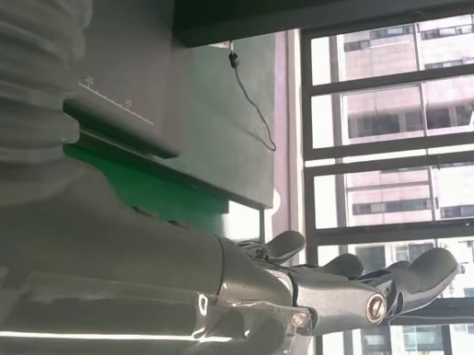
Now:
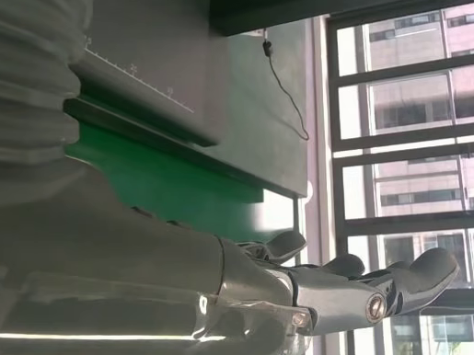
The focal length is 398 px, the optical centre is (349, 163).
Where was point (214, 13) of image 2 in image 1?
[178, 25]
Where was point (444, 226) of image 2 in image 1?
[414, 236]
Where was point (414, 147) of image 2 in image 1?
[386, 157]
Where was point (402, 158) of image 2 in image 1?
[374, 168]
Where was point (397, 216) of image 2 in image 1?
[368, 226]
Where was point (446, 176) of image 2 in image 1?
[418, 186]
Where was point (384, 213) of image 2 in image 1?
[355, 223]
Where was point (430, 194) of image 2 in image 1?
[401, 204]
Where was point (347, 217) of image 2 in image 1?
[318, 226]
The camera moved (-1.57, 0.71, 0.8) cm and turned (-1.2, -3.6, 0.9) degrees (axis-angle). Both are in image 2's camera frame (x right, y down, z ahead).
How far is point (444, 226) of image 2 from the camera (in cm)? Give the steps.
Same point in image 1: (414, 236)
Lens distortion: small
With the camera's turn undone = (414, 236) rotated by (1.2, 3.6, -0.9) degrees = (441, 227)
Disparity in x = 441 - 444 = -3 px, too small to triangulate
Depth ~ 246.0 cm
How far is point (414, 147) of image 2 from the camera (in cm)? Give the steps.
Same point in image 1: (386, 157)
Lens distortion: small
With the camera's turn undone = (386, 157) rotated by (1.2, 3.6, -0.9) degrees = (411, 148)
Disparity in x = 411 - 414 = -3 px, too small to triangulate
Depth ~ 262.6 cm
